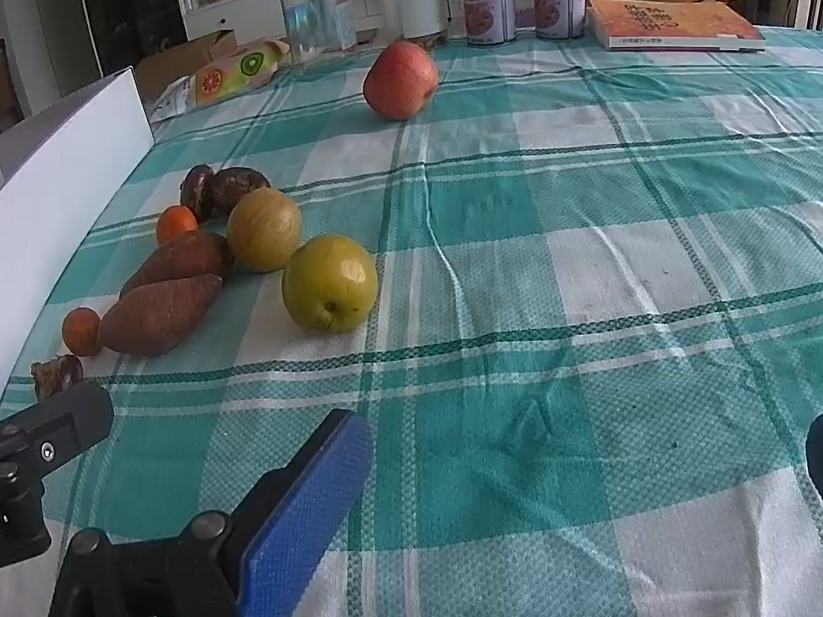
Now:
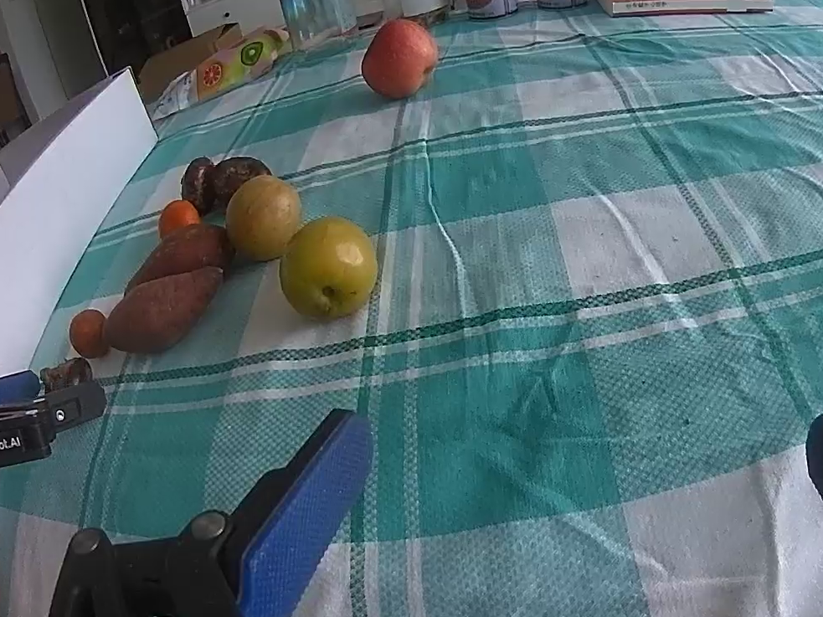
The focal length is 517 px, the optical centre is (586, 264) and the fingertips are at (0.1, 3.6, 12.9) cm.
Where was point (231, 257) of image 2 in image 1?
[230, 266]
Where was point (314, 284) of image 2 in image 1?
[316, 299]
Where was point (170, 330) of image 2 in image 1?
[167, 335]
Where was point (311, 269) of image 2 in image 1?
[313, 284]
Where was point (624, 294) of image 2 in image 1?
[616, 322]
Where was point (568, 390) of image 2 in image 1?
[562, 412]
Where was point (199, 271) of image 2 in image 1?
[198, 278]
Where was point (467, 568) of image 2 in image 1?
[463, 578]
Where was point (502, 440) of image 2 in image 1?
[498, 458]
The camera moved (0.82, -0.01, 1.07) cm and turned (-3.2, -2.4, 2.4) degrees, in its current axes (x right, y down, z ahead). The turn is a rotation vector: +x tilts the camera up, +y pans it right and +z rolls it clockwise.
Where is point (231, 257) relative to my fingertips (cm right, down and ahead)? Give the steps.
In image 1: (230, 266)
Lens distortion: significant, but it mostly cancels in the depth
Without the rotation = (230, 266) rotated by (3.2, 2.4, -2.4) degrees = (261, 252)
Shift in x = 261 - 231 = 30 px
Pixels from centre = 261 - 586 = -325 px
Depth = (focal length · move right - pixels from centre · move ahead) / shift = (517 · 0.82 - (-325) · 1.07) / 30 = (423.94 - (-347.75)) / 30 = 771.69 / 30 = 25.7 cm
Right of the camera ≈ -21.3 cm
Down from the camera ≈ -0.4 cm
From the fingertips = (right, down, depth) - fingertips = (-21.3, -0.4, 25.7) - (0.1, 3.6, 12.9) = (-21.4, -4.0, 12.8) cm
Between the fingers? no
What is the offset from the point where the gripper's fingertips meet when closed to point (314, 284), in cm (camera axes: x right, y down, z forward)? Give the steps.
In image 1: (316, 299)
Lens distortion: significant, but it mostly cancels in the depth
Without the rotation = (316, 299) rotated by (3.2, 2.4, -2.4) degrees = (345, 280)
Shift in x = 345 - 314 = 31 px
Pixels from centre = 345 - 586 = -241 px
Depth = (focal length · move right - pixels from centre · move ahead) / shift = (517 · 0.82 - (-241) · 1.07) / 31 = (423.94 - (-257.87)) / 31 = 681.81 / 31 = 22.0 cm
Right of the camera ≈ -12.9 cm
Down from the camera ≈ 0.9 cm
From the fingertips = (right, down, depth) - fingertips = (-12.9, 0.9, 22.0) - (0.1, 3.6, 12.9) = (-13.0, -2.7, 9.1) cm
Between the fingers? no
